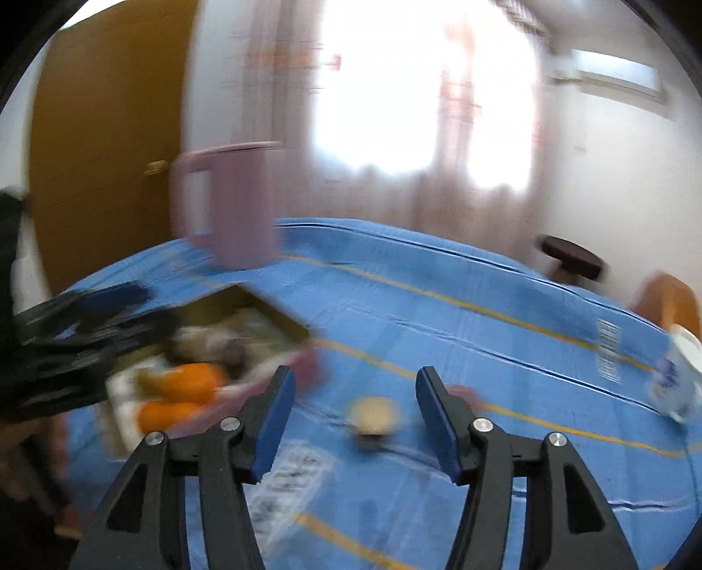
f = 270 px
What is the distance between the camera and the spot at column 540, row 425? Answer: The spot at column 540, row 425 sits about 18.6 centimeters away.
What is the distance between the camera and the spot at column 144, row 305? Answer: The spot at column 144, row 305 sits about 31.9 centimeters away.
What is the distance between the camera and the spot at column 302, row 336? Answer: The spot at column 302, row 336 sits about 25.2 centimeters away.
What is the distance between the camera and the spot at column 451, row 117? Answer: The spot at column 451, row 117 sits about 108.8 centimeters away.
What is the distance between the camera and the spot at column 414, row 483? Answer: The spot at column 414, row 483 sits about 15.4 centimeters away.
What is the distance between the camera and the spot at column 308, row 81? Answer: The spot at column 308, row 81 sits about 78.5 centimeters away.
